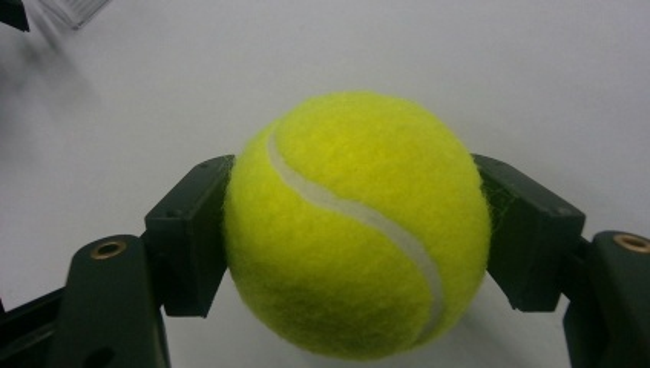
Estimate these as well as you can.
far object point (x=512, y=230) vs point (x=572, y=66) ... Point (x=572, y=66).
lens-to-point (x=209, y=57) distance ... 9.0 inches.
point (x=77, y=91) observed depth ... 10.1 inches.
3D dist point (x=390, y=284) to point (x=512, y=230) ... 1.4 inches.
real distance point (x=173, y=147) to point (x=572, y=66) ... 8.5 inches.
